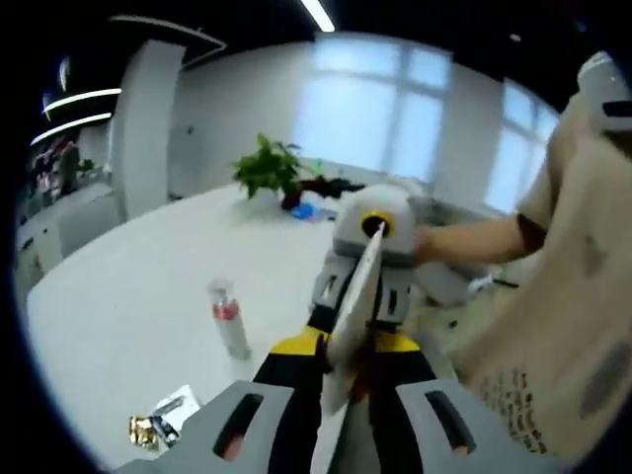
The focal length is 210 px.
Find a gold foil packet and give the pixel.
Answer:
(143, 432)

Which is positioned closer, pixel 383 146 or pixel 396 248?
pixel 396 248

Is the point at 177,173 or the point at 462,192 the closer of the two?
the point at 462,192

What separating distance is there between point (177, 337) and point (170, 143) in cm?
356.7

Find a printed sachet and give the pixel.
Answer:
(178, 405)

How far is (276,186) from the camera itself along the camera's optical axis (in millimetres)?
892

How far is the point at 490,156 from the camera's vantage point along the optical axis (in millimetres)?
1745

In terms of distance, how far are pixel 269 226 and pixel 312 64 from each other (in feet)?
6.99

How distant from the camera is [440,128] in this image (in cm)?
179.0

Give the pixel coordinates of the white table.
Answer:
[148,286]

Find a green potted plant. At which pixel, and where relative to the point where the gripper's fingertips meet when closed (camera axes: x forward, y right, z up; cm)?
(269,165), offset (79.2, -31.7, 42.2)

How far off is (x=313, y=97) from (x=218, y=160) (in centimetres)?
149.1

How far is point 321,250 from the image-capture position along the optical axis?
75.9 cm

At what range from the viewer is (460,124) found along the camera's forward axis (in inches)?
67.13

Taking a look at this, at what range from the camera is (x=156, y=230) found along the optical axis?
64.3 centimetres

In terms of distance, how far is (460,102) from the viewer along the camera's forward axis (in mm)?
1591

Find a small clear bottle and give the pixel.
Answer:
(228,319)

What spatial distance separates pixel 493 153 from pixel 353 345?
2.63 m

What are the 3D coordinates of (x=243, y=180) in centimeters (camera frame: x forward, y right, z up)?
(89.9, -44.2, 30.1)

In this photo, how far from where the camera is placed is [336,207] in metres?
1.20

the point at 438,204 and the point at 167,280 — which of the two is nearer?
the point at 167,280

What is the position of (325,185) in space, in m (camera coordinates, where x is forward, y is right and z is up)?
(1.327, -0.070, 0.378)
